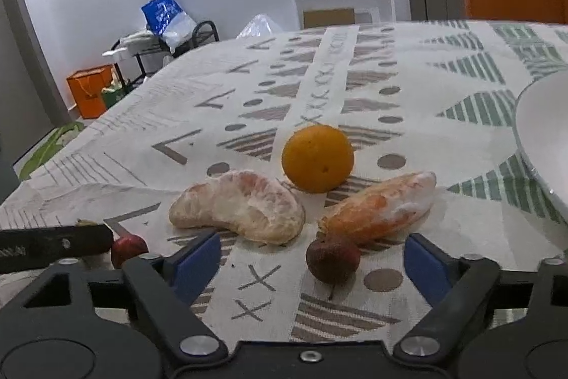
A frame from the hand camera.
Which side of the image, right or left, is farther from the dark red fruit at column 125, row 247?
right
In the camera image, which way should you move to go from the large orange at column 318, row 154 toward the dark red fruit at column 125, row 247, left or right?
left
